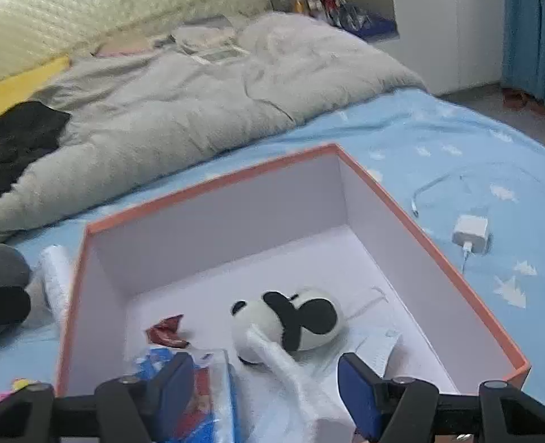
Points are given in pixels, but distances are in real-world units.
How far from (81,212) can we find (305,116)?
1.476 ft

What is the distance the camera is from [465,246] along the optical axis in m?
0.453

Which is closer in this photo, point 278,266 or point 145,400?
point 145,400

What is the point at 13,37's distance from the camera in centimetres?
153.0

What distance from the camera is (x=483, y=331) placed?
248 mm

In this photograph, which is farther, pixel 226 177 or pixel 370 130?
pixel 370 130

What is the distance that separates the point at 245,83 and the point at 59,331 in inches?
25.97

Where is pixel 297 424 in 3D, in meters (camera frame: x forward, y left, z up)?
(0.325, -0.022, -0.170)

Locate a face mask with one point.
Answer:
[378,345]

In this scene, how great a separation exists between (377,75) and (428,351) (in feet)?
2.298

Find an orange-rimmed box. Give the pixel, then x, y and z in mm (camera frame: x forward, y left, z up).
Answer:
(214,184), at (470, 65, 42)

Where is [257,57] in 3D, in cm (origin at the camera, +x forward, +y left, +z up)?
(102.9, 3.6, 42.4)

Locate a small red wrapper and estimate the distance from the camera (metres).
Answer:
(166, 334), 0.409 metres

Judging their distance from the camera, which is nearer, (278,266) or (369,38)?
(278,266)

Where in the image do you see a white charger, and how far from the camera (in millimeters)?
(472, 230), 453 millimeters

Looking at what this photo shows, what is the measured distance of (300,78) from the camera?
892 mm

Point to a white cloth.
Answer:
(293, 393)

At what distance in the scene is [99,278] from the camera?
0.436 meters

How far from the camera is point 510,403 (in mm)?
73

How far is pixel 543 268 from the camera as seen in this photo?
405mm

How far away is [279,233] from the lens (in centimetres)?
51.9

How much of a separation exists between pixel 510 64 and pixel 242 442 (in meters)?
2.334

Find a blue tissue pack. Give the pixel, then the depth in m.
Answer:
(203, 421), 0.305 m
